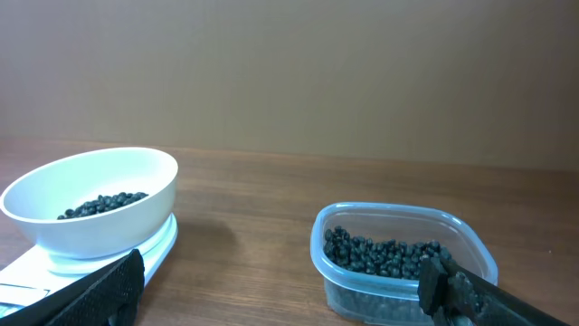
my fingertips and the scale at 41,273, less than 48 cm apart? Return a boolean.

True

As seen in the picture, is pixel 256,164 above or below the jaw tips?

Above.

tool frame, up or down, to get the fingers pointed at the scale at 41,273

Down.

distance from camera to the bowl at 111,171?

39.4 cm.

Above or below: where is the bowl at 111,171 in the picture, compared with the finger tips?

Above.

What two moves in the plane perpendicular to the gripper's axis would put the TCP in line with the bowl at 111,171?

Left by 23.8 cm; down by 10.4 cm.

